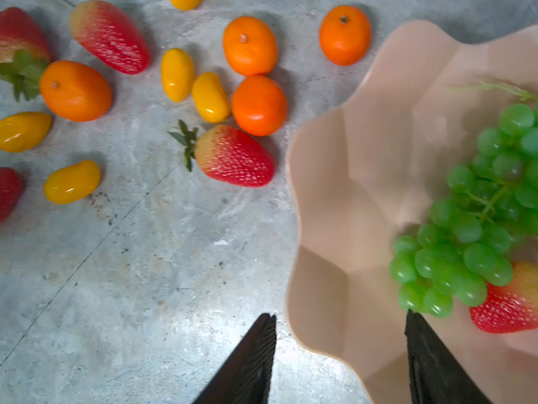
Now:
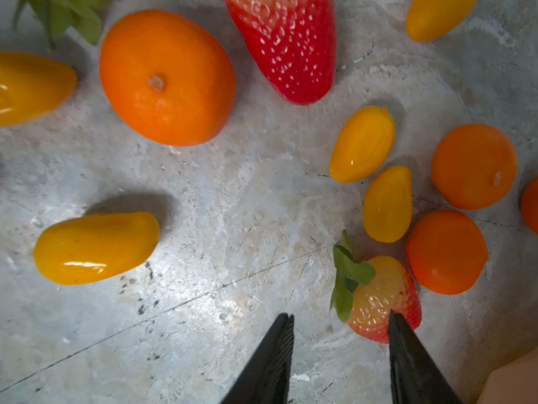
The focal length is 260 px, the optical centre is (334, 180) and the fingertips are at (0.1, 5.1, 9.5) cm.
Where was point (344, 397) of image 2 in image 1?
[261, 251]
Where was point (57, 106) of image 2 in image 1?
[48, 132]
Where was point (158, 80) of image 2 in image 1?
[54, 84]
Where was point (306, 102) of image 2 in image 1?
[137, 68]
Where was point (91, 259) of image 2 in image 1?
[68, 187]
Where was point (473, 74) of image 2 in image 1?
[242, 4]
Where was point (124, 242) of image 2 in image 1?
[79, 174]
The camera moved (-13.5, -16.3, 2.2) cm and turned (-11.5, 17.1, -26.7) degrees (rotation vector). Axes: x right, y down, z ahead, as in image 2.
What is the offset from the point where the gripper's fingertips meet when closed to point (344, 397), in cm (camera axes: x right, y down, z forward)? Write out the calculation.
In image 1: (261, 251)
Lens distortion: small
Without the rotation = (261, 251) rotated by (11.5, -17.1, 26.7) degrees = (156, 141)
Disparity in y = 141 - 397 = -256 px
Pixels from centre = 141 - 180 = -39 px
Depth = (focal length * move down - pixels from centre * move ahead) / disparity = (260 * (-16.3) - (-39) * 2.2) / (-256) = (-4238 - (-85.8)) / (-256) = -4152.2 / (-256) = 16.2 cm
Right of the camera ~ 0.6 cm
Down from the camera ~ 12.6 cm
Offset = (right, down, depth) - fingertips = (0.6, 12.6, 16.2) - (0.1, 5.1, 9.5) = (0.5, 7.5, 6.7) cm
Between the fingers? no
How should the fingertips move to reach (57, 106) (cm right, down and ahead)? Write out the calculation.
In image 1: (48, 132)
Lens distortion: small
Without the rotation = (48, 132) rotated by (11.5, -17.1, 26.7) degrees = (-175, -227)
Disparity in y = -227 - 106 = -333 px
Pixels from centre = -227 - 180 = -407 px
Depth = (focal length * move down - pixels from centre * move ahead) / disparity = (260 * (-16.3) - (-407) * 2.2) / (-333) = (-4238 - (-895.4)) / (-333) = -3342.6 / (-333) = 10.0 cm
Right of the camera ~ -10.7 cm
Down from the camera ~ -2.6 cm
Offset = (right, down, depth) - fingertips = (-10.7, -2.6, 10.0) - (0.1, 5.1, 9.5) = (-10.8, -7.7, 0.5) cm
Between the fingers? no
